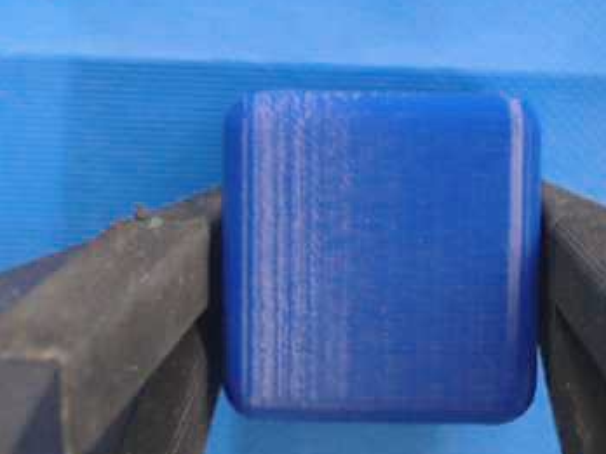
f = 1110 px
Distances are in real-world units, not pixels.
Euclidean distance the spot at 187,392 to the spot at 570,329:
2 inches
estimated 3D distance, the spot at 465,225 to the spot at 72,153:
3 inches
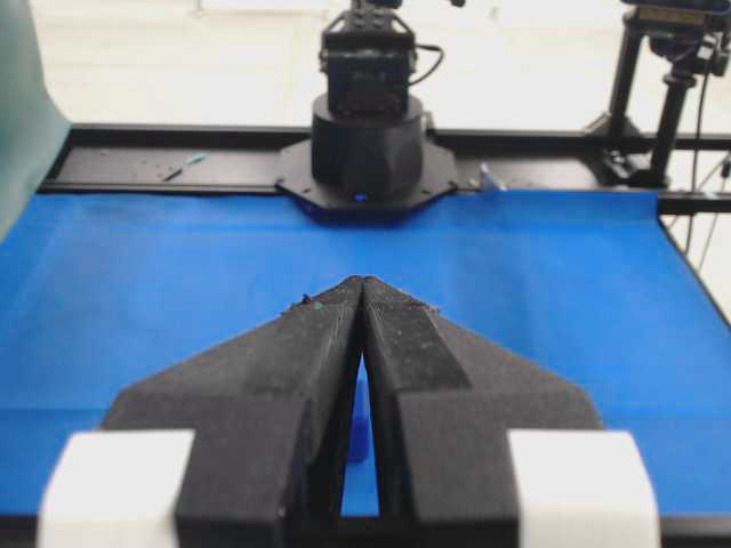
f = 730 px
Euclidean distance the spot at 219,79 to the spot at 33,459:
108 inches
estimated 3D distance, the spot at 185,240 to the spot at 296,437:
27 inches
